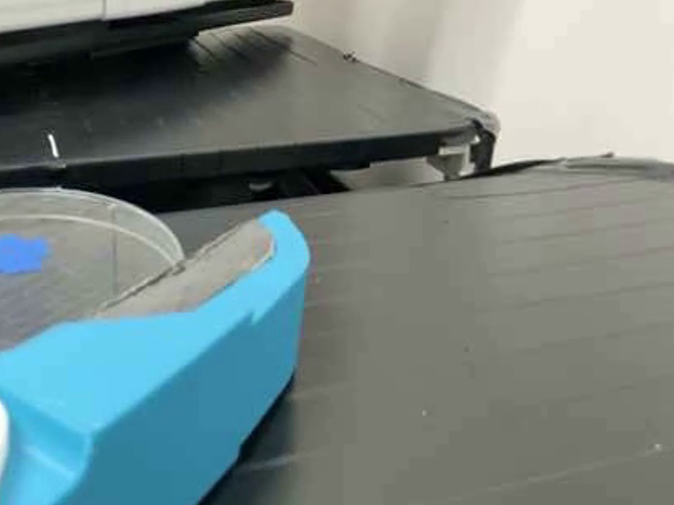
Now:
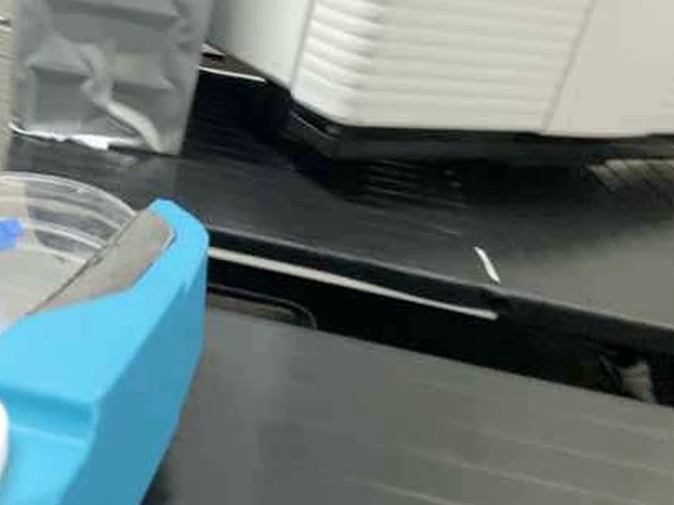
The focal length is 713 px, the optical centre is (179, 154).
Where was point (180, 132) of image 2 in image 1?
out of view
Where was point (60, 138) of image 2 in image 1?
out of view
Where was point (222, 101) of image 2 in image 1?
out of view
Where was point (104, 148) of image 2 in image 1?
out of view
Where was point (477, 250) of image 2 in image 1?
[49, 137]
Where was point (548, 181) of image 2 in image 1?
[138, 66]
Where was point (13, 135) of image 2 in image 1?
out of view
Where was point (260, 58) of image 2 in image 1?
out of view
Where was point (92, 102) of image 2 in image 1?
out of view
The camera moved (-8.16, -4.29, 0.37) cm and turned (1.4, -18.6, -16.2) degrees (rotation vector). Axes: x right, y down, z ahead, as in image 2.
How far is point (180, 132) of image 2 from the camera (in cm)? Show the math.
In image 1: out of view, so can't triangulate
Depth ≈ 35.8 cm
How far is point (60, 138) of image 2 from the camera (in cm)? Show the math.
In image 1: out of view, so can't triangulate
Depth ≈ 36.3 cm
